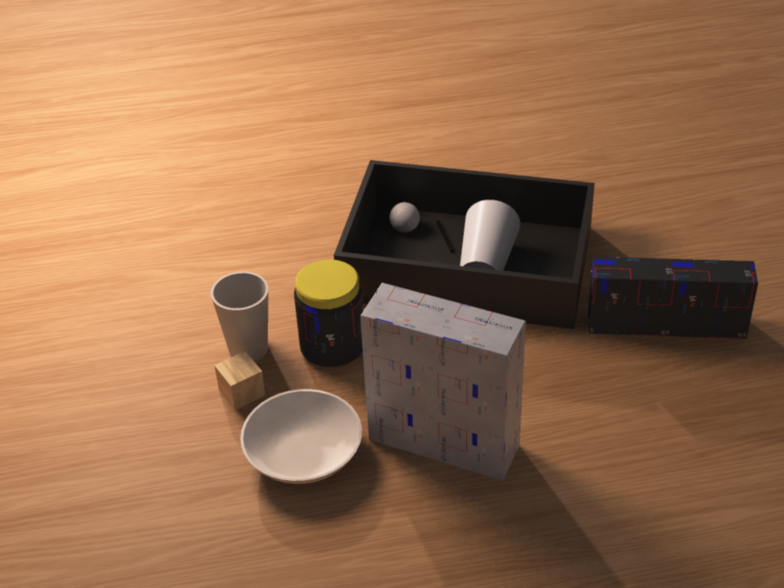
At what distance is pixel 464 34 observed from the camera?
6.902 feet

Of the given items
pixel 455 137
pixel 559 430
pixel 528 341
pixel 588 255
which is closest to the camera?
pixel 559 430

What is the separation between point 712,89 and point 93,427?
3.491 ft

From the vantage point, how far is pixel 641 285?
1.52 meters

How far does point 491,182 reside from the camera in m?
1.70

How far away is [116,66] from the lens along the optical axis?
6.781ft

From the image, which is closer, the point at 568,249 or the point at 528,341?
the point at 528,341

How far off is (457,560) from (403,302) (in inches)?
10.71

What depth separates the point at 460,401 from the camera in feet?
4.45

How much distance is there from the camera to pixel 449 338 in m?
1.30

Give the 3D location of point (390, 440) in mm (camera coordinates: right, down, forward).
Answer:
(-1, 164, 1446)

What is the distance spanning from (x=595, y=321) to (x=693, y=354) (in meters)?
0.12

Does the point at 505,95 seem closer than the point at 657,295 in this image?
No

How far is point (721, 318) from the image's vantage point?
5.056 feet

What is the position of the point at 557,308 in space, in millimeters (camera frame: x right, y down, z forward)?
(201, 17, 1566)

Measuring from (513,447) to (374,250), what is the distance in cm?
39.6

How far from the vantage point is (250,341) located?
1532mm
